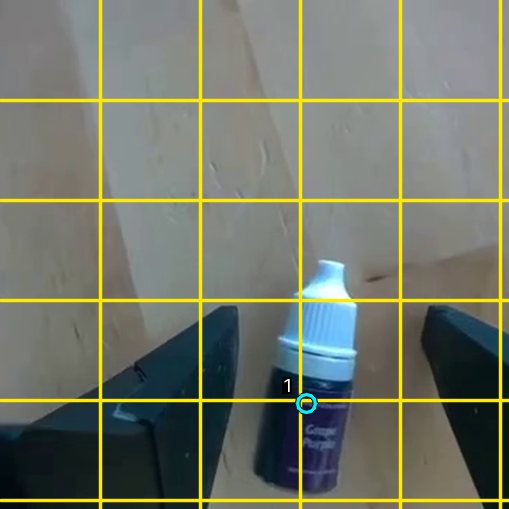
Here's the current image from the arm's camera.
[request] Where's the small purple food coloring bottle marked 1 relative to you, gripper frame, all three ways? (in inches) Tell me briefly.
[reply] 0.4 inches left, 0.2 inches down and 0.8 inches back, gripper frame.
